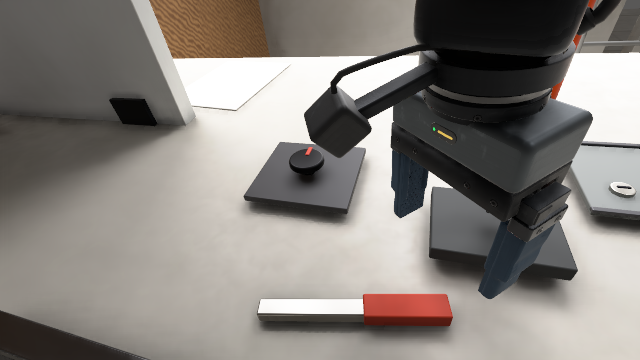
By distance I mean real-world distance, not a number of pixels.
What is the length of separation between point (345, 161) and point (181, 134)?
14.40 inches

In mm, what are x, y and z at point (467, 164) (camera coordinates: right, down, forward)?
(81, -9, 171)

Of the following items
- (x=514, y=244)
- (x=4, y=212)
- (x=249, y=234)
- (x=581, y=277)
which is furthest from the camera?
(x=4, y=212)

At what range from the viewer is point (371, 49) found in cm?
320.9

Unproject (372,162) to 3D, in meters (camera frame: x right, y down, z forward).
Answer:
(0.083, -0.028, 0.493)

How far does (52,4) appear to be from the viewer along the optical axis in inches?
21.94

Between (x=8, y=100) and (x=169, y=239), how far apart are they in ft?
2.425

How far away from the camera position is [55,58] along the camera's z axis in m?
0.640

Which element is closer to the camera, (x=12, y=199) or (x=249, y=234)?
(x=249, y=234)

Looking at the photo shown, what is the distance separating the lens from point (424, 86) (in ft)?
0.501

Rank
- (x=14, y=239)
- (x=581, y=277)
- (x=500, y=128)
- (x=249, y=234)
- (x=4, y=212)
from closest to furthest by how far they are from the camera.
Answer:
1. (x=500, y=128)
2. (x=581, y=277)
3. (x=249, y=234)
4. (x=14, y=239)
5. (x=4, y=212)

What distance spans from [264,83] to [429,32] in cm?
68.9

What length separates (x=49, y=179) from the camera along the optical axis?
55.8 cm

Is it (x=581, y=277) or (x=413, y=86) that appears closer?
(x=413, y=86)

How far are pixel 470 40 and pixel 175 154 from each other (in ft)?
1.819

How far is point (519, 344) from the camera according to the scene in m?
0.272

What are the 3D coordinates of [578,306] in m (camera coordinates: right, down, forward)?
(0.242, 0.119, 0.291)

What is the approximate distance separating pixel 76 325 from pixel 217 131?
392 mm

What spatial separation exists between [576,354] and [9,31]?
1024 mm

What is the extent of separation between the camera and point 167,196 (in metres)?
0.483

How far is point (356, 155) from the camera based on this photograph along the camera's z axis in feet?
1.573

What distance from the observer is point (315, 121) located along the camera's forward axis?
0.487 ft
